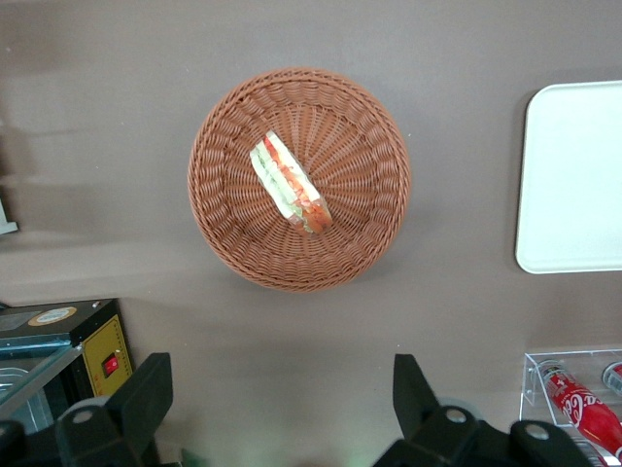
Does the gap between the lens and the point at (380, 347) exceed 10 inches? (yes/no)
yes

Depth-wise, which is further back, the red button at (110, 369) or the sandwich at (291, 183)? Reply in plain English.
Of the pair the red button at (110, 369) and the sandwich at (291, 183), the one farther out is the red button.

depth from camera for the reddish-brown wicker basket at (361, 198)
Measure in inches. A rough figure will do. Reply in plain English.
From the look of it, the reddish-brown wicker basket at (361, 198) is 21 inches from the camera.

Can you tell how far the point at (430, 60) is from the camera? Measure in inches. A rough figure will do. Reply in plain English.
In camera coordinates, the point at (430, 60) has a depth of 20 inches.

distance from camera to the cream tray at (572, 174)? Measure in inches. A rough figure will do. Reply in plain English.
From the lens, the cream tray at (572, 174) is about 21 inches away.

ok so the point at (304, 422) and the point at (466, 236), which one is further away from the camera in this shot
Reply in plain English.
Of the point at (304, 422) and the point at (466, 236), the one farther from the camera is the point at (304, 422).

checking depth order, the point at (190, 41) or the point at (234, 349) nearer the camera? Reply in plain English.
Weighing the point at (190, 41) against the point at (234, 349) for camera distance, the nearer is the point at (190, 41).

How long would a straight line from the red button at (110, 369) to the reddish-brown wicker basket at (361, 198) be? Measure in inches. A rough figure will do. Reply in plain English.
As the crow flies, the red button at (110, 369) to the reddish-brown wicker basket at (361, 198) is 18 inches.

